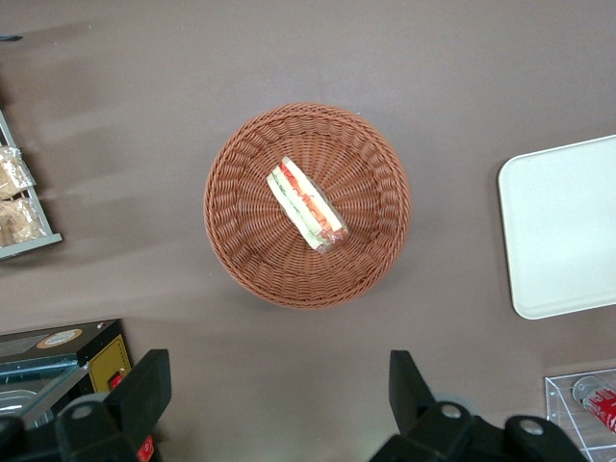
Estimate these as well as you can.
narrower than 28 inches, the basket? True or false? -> True.
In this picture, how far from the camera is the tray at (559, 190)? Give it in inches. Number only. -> 22.2
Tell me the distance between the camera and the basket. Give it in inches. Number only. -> 21.7
